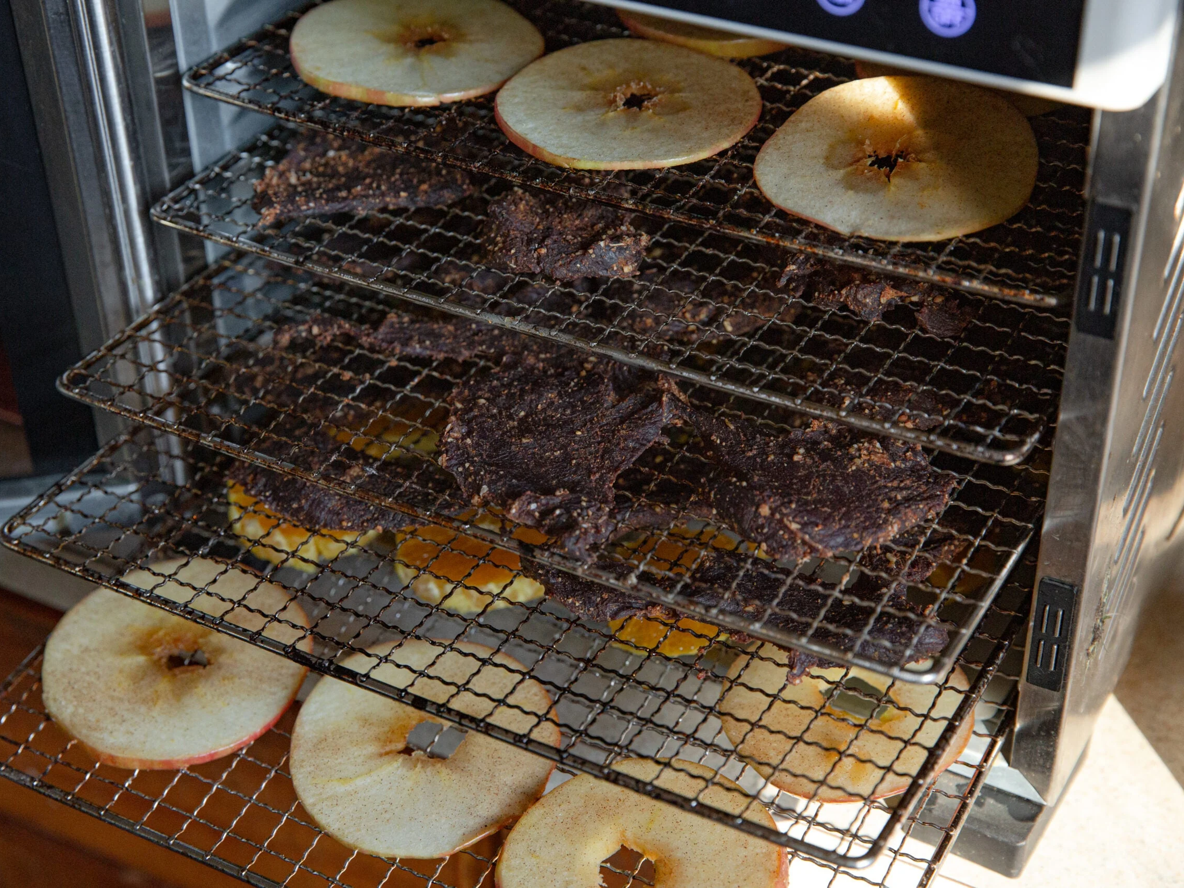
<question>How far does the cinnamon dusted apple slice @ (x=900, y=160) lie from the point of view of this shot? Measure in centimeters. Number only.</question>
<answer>52.3</answer>
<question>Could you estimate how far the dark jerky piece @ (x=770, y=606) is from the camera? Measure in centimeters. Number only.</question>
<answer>51.8</answer>
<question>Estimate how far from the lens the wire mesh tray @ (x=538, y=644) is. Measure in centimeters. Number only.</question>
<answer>54.5</answer>
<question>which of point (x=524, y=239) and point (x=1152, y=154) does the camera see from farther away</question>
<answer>point (x=524, y=239)</answer>
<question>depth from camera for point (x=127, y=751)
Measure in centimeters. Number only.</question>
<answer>57.3</answer>
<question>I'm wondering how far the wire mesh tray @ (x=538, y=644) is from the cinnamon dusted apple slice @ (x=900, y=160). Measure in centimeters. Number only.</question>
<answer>16.1</answer>
